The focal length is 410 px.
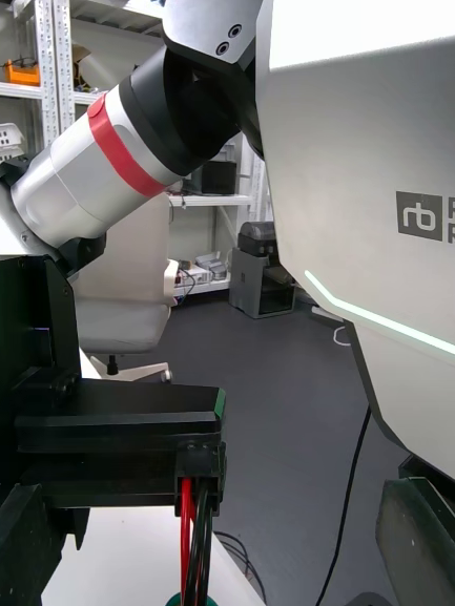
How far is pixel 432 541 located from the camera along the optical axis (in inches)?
3.16

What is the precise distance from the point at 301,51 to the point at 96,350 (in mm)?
1695

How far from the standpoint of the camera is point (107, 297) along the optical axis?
1.894m

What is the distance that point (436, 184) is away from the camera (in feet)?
0.438

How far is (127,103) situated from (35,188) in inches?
4.30

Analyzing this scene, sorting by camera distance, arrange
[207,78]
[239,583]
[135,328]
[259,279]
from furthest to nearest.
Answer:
[259,279] → [135,328] → [239,583] → [207,78]

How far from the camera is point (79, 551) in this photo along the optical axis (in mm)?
442

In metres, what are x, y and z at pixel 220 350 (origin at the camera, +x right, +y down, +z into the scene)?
(-0.053, 0.339, 2.949)

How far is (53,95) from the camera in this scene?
2.485 m

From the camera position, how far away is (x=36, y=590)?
0.097 meters

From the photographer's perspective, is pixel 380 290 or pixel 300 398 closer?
pixel 380 290

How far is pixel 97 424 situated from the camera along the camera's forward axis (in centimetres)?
11.7

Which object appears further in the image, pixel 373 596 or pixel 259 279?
pixel 259 279

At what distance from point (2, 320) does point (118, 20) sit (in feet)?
10.977

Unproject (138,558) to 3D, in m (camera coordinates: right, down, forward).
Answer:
(-0.097, 0.278, 0.440)

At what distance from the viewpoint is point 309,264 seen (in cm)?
21.0

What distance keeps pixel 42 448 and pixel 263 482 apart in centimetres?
181.6

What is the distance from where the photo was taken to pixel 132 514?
496 millimetres

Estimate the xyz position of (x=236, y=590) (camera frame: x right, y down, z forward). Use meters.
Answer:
(0.010, 0.301, 0.422)

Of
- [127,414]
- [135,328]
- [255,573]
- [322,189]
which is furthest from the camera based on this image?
[135,328]

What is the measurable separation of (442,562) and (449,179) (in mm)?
106

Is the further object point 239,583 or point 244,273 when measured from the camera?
point 244,273

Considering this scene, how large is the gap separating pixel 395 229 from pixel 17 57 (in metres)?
3.196
